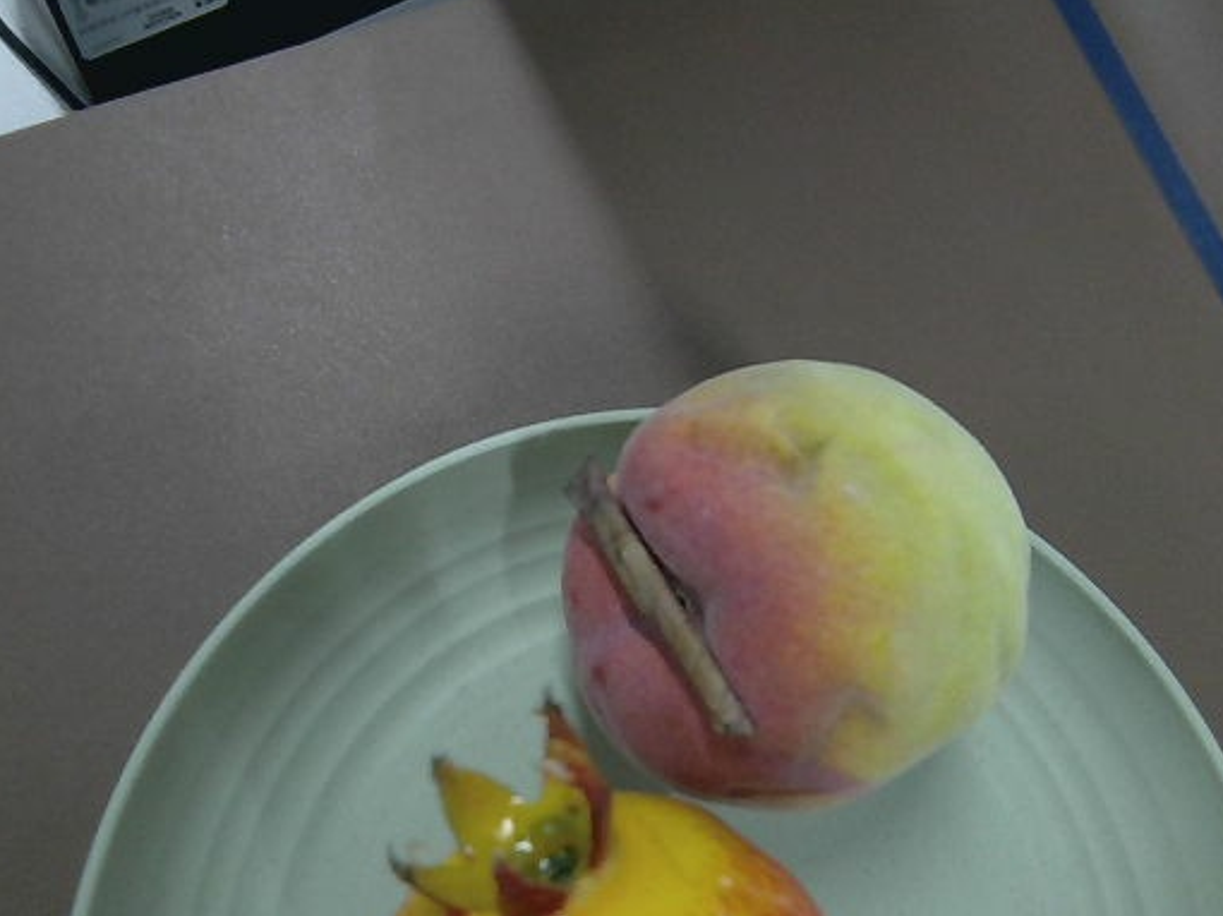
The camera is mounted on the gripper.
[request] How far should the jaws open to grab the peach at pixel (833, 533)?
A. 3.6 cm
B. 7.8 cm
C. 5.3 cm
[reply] B.
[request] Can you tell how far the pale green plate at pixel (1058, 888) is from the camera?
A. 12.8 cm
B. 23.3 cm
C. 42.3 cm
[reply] B.
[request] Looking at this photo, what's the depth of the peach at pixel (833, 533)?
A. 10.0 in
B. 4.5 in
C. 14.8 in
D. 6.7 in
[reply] D.
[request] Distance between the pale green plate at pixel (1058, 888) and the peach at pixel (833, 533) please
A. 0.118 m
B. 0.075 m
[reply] A.
